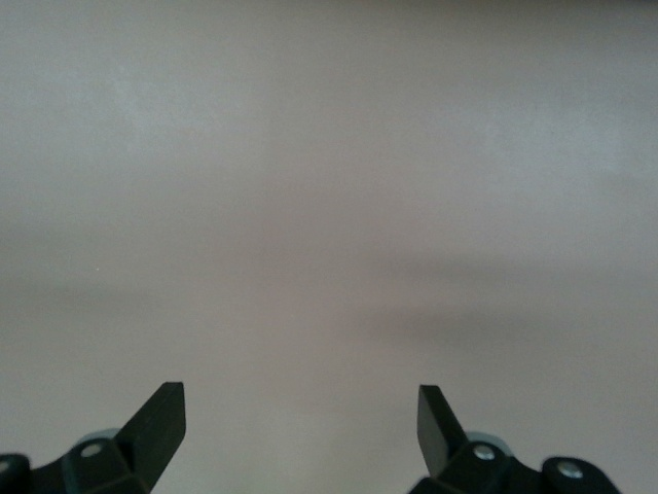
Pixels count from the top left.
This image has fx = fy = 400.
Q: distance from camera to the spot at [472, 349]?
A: The range from the camera to the spot at [472, 349] is 60.0 centimetres.
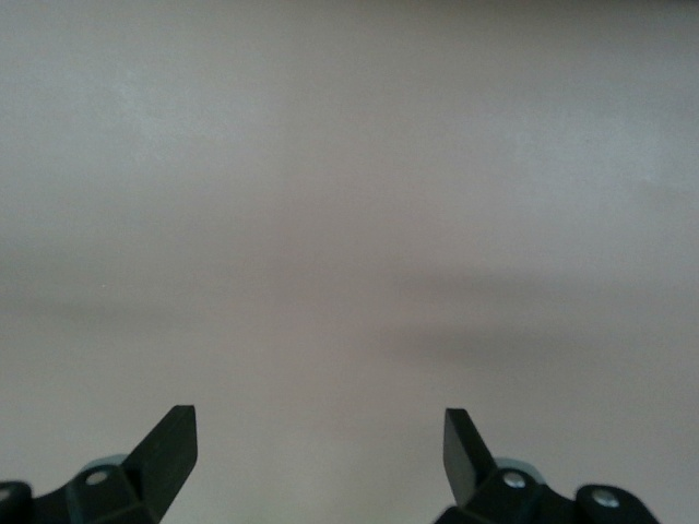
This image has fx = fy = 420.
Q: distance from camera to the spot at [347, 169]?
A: The range from the camera to the spot at [347, 169] is 53.3 centimetres.
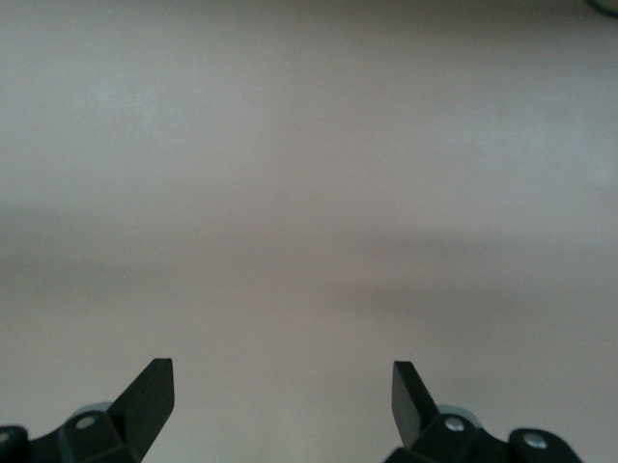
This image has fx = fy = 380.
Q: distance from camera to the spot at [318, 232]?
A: The range from the camera to the spot at [318, 232] is 55.9 centimetres.
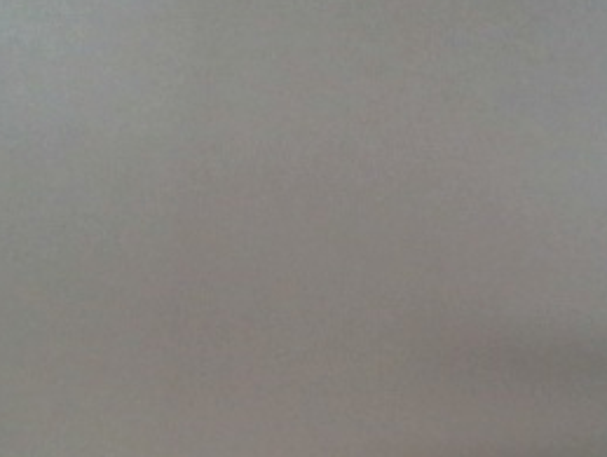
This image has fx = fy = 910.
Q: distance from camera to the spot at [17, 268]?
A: The range from the camera to the spot at [17, 268] is 55.2 centimetres.
